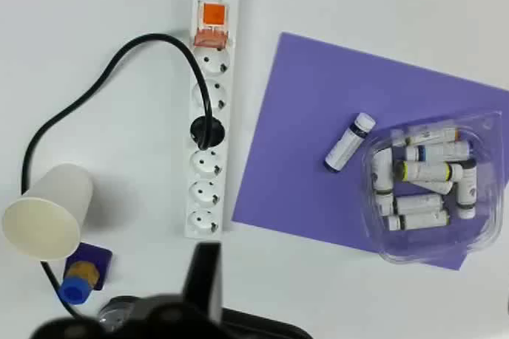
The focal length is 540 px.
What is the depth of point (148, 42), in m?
0.602
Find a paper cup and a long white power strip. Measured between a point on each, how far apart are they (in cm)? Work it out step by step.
Paper cup: pixel (44, 217), depth ≈ 58.6 cm
Long white power strip: pixel (214, 23), depth ≈ 55.7 cm
Difference across the image ≈ 27.4 cm
Depth difference = 58.6 − 55.7 = 2.9 cm
Distance = √(difference across the image² + depth difference²) = √(27.4² + 2.9²) = 27.6 cm
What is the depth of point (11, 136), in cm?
66.4
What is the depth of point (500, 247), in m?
0.749
